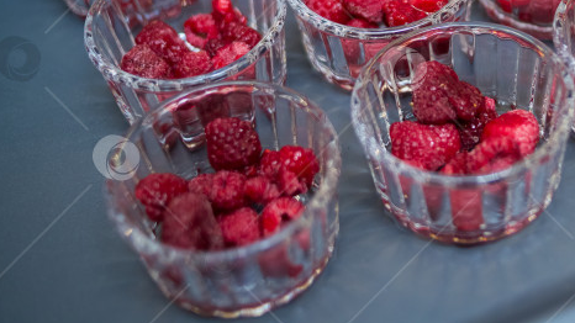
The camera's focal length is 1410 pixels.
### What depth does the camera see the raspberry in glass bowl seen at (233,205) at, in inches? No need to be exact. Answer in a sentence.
The camera is separated from the raspberry in glass bowl seen at (233,205) by 18 in.

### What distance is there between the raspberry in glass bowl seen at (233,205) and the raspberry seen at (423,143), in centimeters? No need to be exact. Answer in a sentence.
The distance from the raspberry in glass bowl seen at (233,205) to the raspberry seen at (423,143) is 6 cm.

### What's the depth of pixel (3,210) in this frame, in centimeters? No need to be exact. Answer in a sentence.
Seen from the camera, pixel (3,210) lies at a depth of 47 cm.

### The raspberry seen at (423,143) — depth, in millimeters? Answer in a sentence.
The camera is separated from the raspberry seen at (423,143) by 457 mm.

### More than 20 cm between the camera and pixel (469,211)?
yes

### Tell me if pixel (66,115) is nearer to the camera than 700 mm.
yes

